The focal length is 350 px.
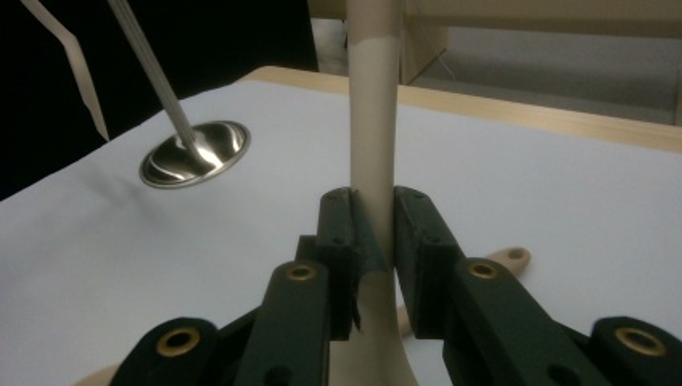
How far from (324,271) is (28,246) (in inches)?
17.77

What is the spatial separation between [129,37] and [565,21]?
1.631 m

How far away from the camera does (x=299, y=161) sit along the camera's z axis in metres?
0.414

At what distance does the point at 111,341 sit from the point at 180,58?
3.644ft

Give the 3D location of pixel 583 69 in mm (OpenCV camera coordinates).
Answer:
(1242, -628, 1772)

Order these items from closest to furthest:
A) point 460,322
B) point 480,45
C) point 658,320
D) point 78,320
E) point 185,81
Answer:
point 460,322 → point 658,320 → point 78,320 → point 185,81 → point 480,45

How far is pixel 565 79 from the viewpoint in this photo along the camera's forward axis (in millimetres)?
1736

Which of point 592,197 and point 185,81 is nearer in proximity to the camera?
point 592,197

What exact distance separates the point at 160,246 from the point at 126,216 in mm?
78

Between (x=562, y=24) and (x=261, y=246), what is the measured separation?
5.460 feet

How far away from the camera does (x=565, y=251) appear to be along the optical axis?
267 mm

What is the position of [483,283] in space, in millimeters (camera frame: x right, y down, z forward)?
(26, 17, 64)

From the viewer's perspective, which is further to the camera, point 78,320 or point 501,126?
point 501,126

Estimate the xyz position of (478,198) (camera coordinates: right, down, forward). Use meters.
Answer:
(0.130, 0.005, 0.327)

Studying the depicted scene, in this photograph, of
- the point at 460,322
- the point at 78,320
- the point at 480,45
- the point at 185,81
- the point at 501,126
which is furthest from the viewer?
the point at 480,45

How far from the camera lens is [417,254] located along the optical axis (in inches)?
2.88

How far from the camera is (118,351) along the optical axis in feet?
0.876

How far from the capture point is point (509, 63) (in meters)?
1.981

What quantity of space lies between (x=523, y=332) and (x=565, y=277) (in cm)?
24.5

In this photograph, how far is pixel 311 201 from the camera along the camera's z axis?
1.179ft

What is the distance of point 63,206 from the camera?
416mm

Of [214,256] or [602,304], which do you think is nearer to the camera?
[602,304]

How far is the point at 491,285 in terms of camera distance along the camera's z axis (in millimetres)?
63
